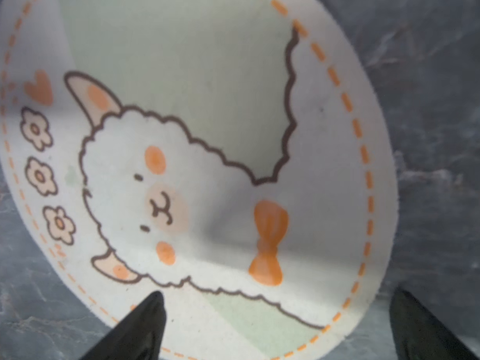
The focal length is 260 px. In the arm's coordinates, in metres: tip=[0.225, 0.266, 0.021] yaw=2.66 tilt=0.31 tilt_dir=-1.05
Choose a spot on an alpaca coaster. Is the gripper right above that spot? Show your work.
Alpaca coaster: pixel (188, 123)
Where the gripper would land: (284, 286)
Error right in the picture ~ -0.037 m
Error up in the picture ~ 0.060 m
Picture right, in the arm's axes = (cos(yaw), sin(yaw)) = (cos(2.66), sin(2.66)) = (-0.886, 0.463)
Picture up, in the arm's axes = (-sin(yaw), cos(yaw)) = (-0.463, -0.886)
Move = error right * picture right + error up * picture up = -0.037 * (-0.886, 0.463) + 0.060 * (-0.463, -0.886) = (0.005, -0.070) m
Goal = tip + move = (0.225, 0.266) + (0.005, -0.070) = (0.230, 0.196) m
Distance to move = sqrt(0.005**2 + (-0.070)**2) = 0.070 m
Lined up (within 0.02 m)? 0.070 >= 0.02, so no
